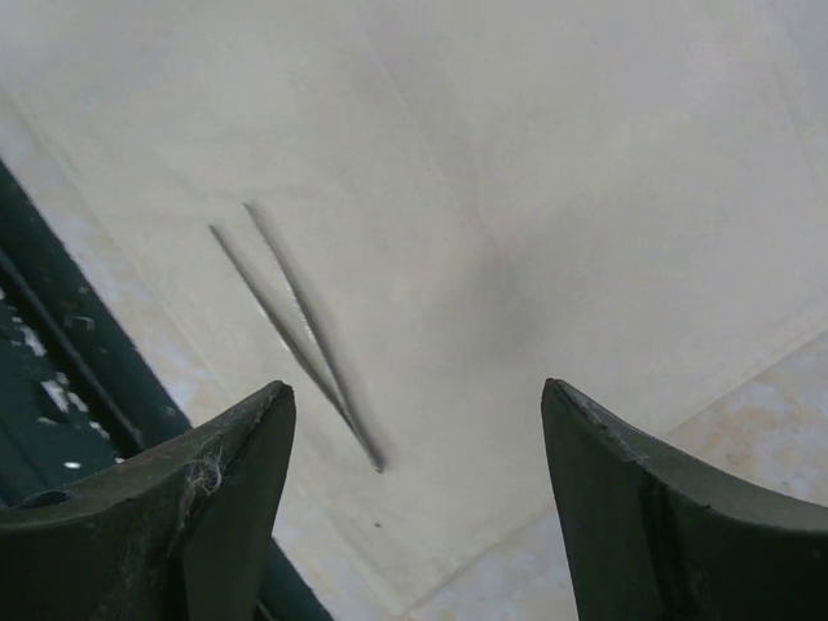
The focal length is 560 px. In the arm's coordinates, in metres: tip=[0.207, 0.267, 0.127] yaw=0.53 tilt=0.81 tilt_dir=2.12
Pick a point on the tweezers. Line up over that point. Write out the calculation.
Tweezers: pixel (327, 381)
Spot straight below the gripper: (426, 344)
Offset right in the image ≈ -0.047 m
Offset up in the image ≈ -0.017 m
Image right, in the arm's axes = (cos(yaw), sin(yaw)) = (cos(0.53), sin(0.53)) = (0.863, 0.506)
Image up, in the arm's axes = (-sin(yaw), cos(yaw)) = (-0.506, 0.863)
Move = offset right × image right + offset up × image up = -0.047 × (0.863, 0.506) + (-0.017) × (-0.506, 0.863) = (-0.032, -0.038) m
Target = tip + move = (0.207, 0.267) + (-0.032, -0.038) = (0.175, 0.229) m
Distance to move = √((-0.032)² + (-0.038)²) = 0.050 m
Lined up to begin with (within 0.02 m)? 0.050 ≥ 0.02, so no
